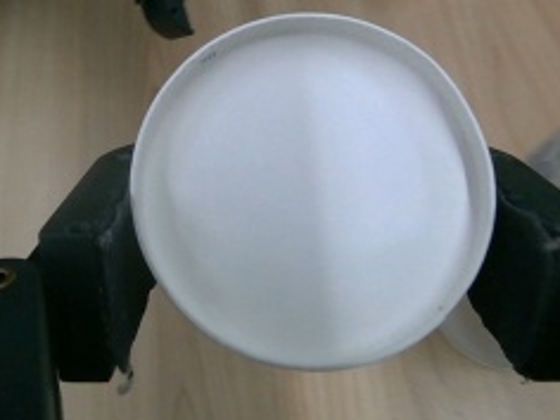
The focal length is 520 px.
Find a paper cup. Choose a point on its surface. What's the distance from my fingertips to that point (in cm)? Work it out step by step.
Where the fingertips would meet: pixel (300, 181), depth ~ 11.2 cm
Paper cup: pixel (314, 183), depth ~ 8.1 cm
Forward = object depth - fingertip depth = 8.1 - 11.2 = -3.1 cm
Right of the fingertips ~ 0.0 cm
Down from the fingertips ~ -0.1 cm
Straight-line distance = sqrt(forward**2 + right**2 + down**2) = sqrt((-3.1)**2 + 0.0**2 + (-0.1)**2) = 3.1 cm
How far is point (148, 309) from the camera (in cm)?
27.9
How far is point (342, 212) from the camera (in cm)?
7.9
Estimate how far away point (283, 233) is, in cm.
7.9
